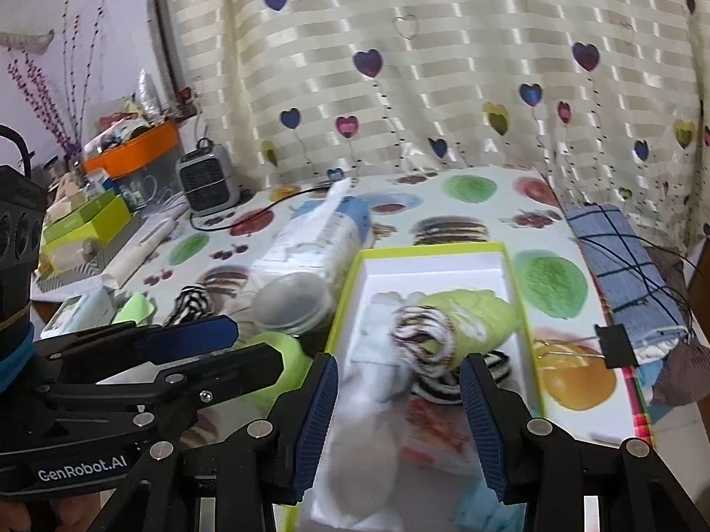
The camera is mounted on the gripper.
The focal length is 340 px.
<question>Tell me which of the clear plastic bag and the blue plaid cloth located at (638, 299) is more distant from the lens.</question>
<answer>The blue plaid cloth, I'd say.</answer>
